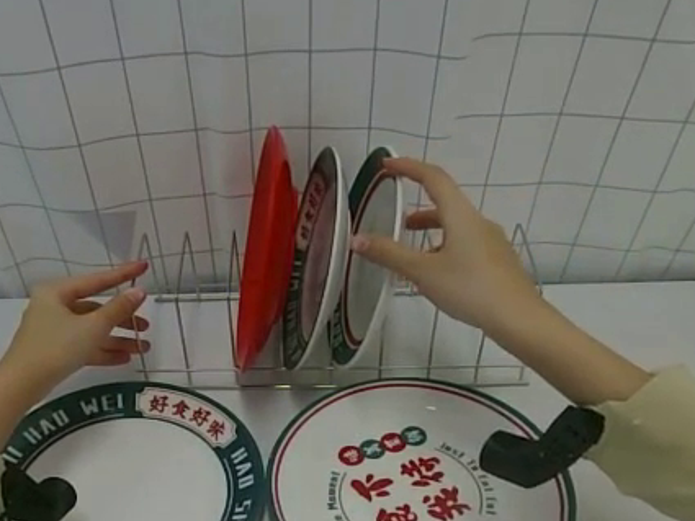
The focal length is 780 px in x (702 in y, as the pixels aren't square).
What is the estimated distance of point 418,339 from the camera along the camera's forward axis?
0.648 m

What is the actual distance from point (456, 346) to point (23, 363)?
0.327 metres

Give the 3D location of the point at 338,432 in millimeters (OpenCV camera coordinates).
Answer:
(-6, 138, 558)

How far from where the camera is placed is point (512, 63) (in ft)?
2.004

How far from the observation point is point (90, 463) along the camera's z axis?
52.8 cm

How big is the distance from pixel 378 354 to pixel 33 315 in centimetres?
25.5

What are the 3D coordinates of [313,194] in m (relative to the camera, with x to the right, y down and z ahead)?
(-0.028, -0.057, 0.638)

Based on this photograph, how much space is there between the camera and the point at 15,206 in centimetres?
62.3

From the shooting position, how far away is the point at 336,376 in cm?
59.9

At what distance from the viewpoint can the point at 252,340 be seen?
1.808ft

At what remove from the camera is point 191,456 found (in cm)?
52.8

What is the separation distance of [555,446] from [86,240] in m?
0.430

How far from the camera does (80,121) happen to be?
582 mm

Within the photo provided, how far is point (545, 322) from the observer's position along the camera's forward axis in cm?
41.8

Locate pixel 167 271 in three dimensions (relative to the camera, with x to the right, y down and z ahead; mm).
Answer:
(-148, 10, 637)

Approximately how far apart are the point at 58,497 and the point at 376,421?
0.772 feet
